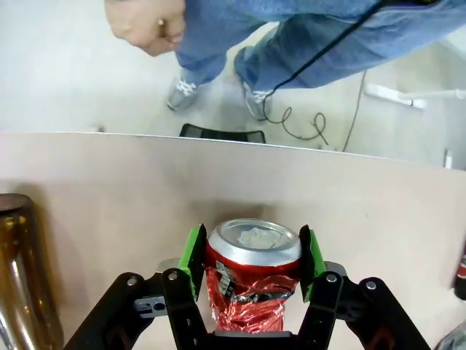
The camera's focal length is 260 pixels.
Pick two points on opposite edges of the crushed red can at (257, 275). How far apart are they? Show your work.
True span ≈ 4.6 cm
Edges: (206, 271), (298, 279)
Apparent span = √((298 - 206)² + (279 - 271)²) = 92 px
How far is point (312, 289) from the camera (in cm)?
9.8
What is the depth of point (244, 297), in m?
0.11
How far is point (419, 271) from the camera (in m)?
0.22
